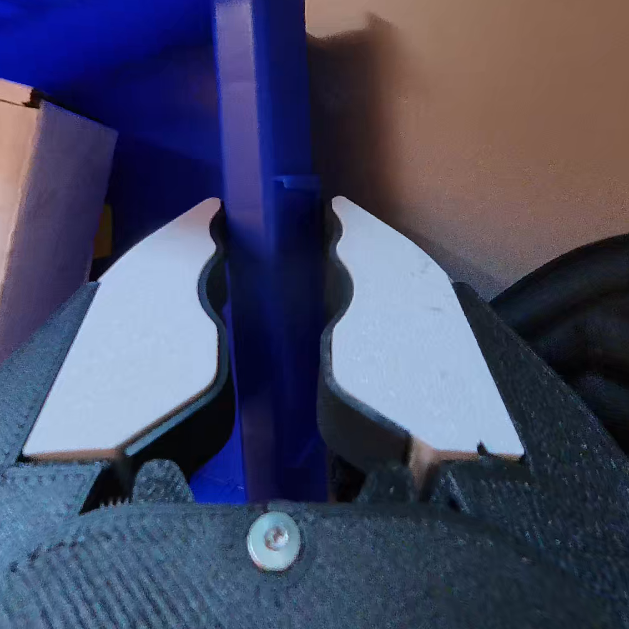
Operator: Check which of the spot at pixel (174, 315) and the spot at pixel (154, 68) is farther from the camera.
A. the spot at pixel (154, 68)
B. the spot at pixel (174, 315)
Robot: A
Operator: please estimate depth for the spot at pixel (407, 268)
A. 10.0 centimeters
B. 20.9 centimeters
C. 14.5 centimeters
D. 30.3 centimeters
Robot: A
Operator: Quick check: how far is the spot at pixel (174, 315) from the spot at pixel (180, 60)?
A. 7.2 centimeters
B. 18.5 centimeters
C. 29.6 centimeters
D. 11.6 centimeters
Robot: D
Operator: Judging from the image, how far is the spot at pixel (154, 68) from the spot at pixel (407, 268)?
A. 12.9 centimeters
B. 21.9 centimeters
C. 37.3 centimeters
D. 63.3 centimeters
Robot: A
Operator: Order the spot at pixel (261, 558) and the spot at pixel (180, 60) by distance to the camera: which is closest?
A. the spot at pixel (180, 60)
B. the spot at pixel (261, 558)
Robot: B
